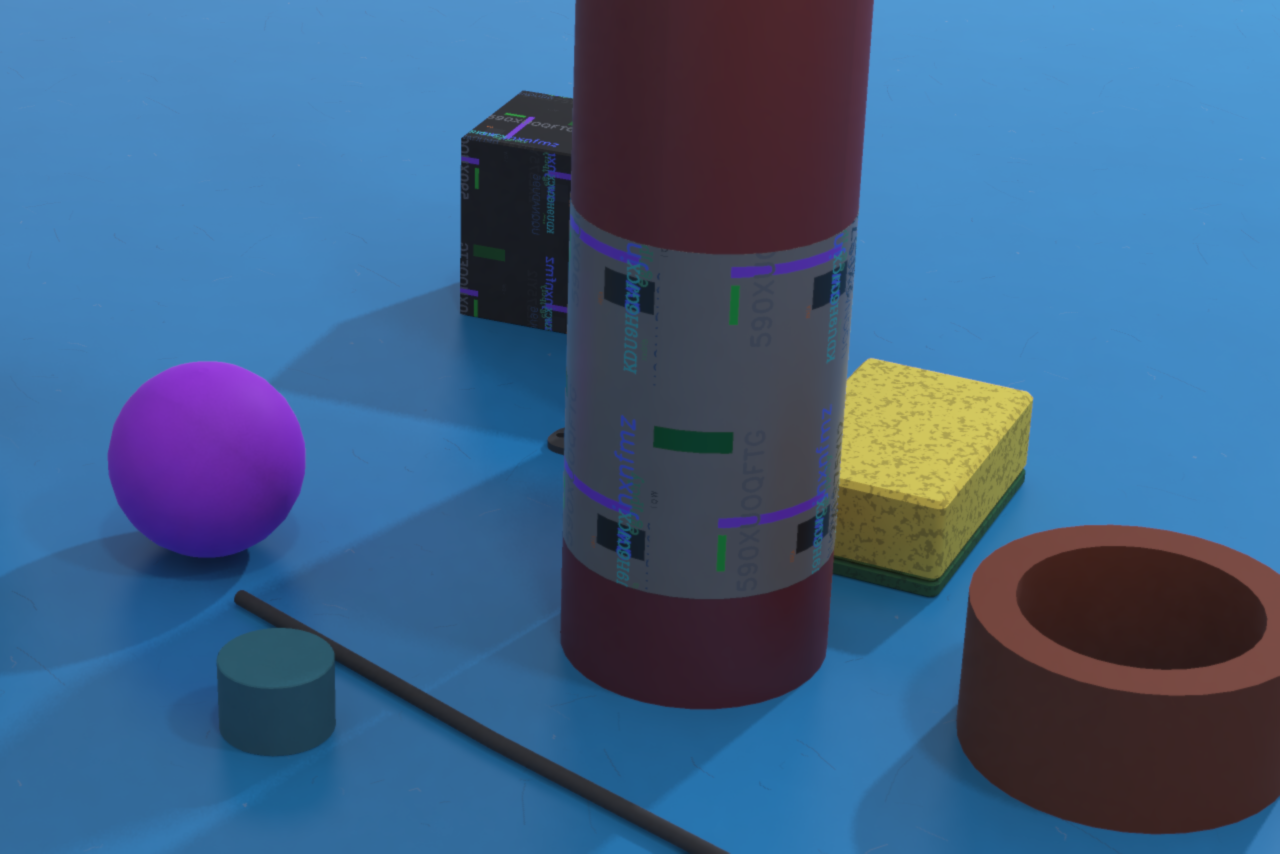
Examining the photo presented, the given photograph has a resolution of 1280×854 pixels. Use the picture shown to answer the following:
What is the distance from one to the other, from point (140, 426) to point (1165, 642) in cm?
34.3

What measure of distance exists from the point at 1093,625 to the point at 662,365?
17.5 centimetres

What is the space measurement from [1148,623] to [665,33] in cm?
25.8

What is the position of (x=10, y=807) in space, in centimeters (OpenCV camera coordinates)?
(-18.5, 11.2, 81.9)

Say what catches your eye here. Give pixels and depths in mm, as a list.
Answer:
- cylinder (276, 691): 837 mm
- sponge (923, 472): 953 mm

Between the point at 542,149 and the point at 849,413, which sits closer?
the point at 849,413

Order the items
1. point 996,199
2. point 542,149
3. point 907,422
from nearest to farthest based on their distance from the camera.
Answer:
point 907,422 → point 542,149 → point 996,199

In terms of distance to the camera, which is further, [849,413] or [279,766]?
[849,413]

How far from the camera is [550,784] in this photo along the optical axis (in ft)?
2.753

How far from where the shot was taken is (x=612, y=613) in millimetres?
876

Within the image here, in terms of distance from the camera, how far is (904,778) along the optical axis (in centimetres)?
84.8

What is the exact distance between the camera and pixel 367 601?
0.934 meters

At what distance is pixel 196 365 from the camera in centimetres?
94.1

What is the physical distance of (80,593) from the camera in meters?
0.933

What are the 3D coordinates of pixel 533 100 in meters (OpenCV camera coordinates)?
(-0.044, -0.135, 1.156)

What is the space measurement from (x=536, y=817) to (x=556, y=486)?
213 mm

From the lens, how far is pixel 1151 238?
125.1 cm

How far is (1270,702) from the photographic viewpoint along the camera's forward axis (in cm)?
81.9
